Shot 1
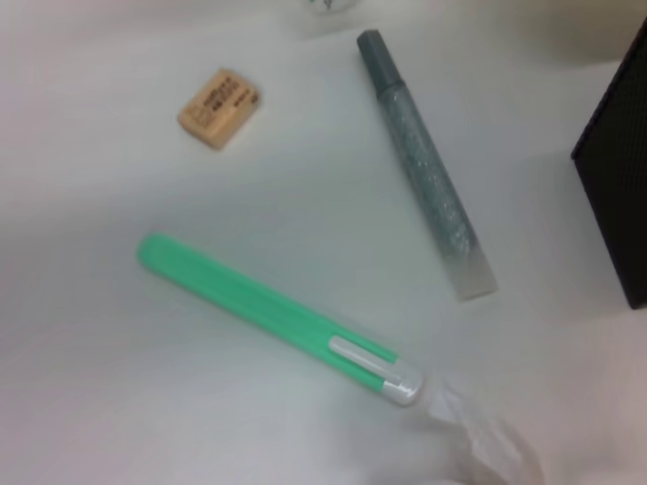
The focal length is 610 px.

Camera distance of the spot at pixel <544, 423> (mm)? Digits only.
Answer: 219
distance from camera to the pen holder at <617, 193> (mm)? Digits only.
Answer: 228
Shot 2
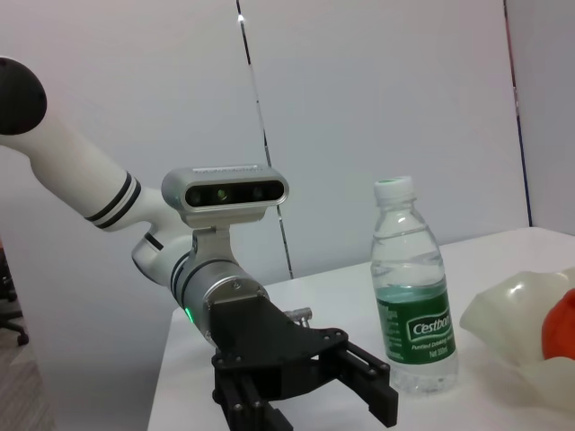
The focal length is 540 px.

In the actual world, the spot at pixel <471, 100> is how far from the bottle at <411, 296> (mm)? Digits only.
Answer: 525
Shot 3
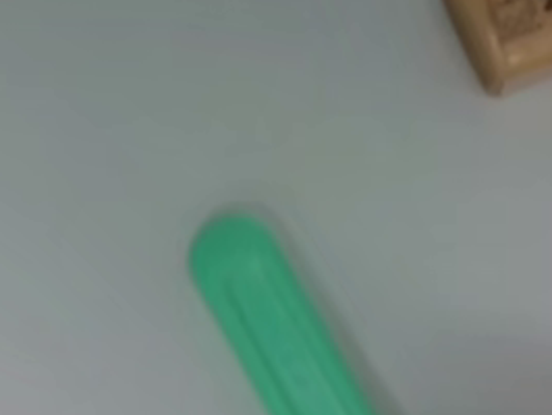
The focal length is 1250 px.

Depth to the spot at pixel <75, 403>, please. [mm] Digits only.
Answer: 206
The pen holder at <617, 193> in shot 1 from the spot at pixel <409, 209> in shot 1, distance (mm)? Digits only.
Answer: 78
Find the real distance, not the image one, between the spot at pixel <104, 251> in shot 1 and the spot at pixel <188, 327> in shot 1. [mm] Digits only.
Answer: 51
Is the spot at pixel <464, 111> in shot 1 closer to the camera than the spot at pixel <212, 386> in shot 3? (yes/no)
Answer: No
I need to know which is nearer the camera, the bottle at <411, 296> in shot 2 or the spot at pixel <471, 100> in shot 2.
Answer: bottle at <411, 296> in shot 2
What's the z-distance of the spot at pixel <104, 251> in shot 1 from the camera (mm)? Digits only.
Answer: 258
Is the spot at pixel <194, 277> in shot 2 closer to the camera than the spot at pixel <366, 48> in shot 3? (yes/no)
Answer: No
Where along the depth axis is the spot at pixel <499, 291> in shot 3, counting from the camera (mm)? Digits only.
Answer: 213
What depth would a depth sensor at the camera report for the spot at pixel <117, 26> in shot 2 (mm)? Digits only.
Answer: 783
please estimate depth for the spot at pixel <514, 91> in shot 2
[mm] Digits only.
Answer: 864
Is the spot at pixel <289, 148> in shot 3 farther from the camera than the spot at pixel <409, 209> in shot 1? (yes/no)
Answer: No
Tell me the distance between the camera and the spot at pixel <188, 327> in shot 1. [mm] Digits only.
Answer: 243
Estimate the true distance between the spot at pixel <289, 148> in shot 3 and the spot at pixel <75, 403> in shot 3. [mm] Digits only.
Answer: 56
